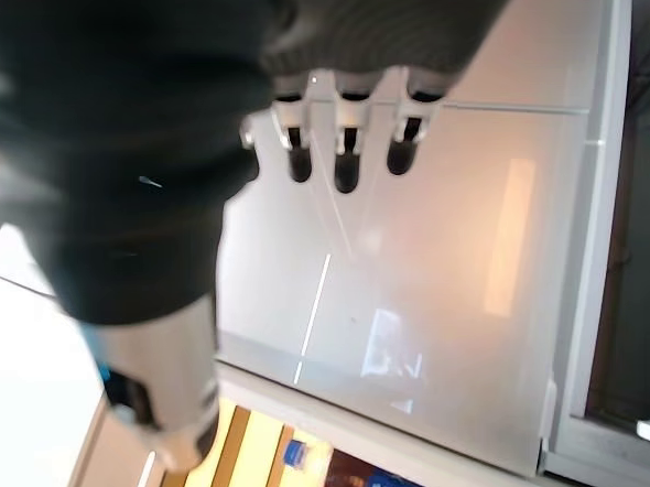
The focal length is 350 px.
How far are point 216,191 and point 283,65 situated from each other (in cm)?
3.2

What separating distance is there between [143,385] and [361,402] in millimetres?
373

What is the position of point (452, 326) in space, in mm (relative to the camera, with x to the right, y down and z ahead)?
(149, 98, 417)

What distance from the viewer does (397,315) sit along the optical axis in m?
0.436

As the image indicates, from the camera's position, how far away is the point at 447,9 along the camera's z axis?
70 millimetres

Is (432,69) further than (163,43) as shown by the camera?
Yes

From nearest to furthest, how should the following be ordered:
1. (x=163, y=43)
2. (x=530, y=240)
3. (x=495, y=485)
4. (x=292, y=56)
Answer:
(x=163, y=43), (x=292, y=56), (x=495, y=485), (x=530, y=240)

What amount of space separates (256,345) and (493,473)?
29.5 cm

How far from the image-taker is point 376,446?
0.337 metres

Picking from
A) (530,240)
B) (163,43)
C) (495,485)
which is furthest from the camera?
(530,240)

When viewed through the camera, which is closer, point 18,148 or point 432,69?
point 18,148

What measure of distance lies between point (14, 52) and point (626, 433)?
1.653ft

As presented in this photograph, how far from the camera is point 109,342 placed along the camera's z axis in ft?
0.216

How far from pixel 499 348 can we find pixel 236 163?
41.7 cm

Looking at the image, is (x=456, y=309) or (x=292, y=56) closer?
(x=292, y=56)

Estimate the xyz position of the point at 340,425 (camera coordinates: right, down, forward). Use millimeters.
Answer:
(16, 190, 355)

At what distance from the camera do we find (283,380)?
1.414ft

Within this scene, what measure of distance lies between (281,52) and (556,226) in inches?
18.09

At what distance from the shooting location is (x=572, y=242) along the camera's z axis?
0.423 meters

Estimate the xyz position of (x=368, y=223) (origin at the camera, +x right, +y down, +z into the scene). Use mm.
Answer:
(60, -28, 491)

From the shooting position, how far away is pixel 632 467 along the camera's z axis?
0.334m

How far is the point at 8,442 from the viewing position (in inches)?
24.10

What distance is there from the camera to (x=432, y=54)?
80mm
